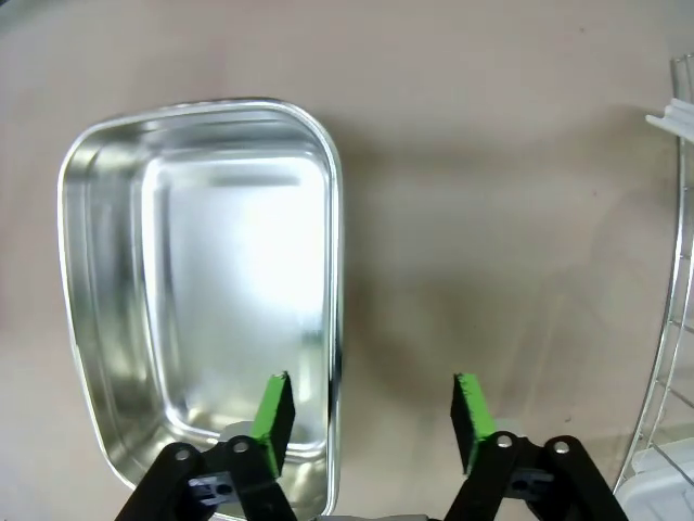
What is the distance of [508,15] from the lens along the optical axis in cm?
15.2

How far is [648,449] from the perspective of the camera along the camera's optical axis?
0.171 metres

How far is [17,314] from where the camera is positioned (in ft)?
0.736

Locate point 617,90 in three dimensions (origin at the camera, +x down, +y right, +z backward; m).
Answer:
(-0.091, 0.137, -0.151)

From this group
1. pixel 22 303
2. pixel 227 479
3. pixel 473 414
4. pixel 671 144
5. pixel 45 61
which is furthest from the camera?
pixel 22 303

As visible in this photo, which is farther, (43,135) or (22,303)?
(22,303)

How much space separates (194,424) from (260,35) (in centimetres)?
22.2

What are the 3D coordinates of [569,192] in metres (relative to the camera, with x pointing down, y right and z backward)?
(-0.037, 0.107, -0.165)

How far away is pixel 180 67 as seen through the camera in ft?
0.580

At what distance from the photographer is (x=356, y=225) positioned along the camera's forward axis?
18.2cm

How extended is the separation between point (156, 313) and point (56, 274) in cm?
8.9

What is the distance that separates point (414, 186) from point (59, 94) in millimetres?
231

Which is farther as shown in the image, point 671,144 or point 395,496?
point 395,496

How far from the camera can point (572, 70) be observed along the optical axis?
0.153 m

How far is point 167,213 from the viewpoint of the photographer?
192 mm

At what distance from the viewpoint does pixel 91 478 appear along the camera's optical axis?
24.6 centimetres

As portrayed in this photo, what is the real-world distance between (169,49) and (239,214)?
103mm

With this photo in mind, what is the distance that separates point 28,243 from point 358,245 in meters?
0.230

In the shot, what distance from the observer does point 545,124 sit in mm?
161

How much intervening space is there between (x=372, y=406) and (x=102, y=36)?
27.1 centimetres

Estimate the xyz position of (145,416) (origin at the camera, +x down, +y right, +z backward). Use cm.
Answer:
(8.7, -11.9, -20.1)

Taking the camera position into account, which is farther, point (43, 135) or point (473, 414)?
point (43, 135)

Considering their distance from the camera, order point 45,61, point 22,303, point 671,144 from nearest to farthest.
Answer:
point 671,144, point 45,61, point 22,303
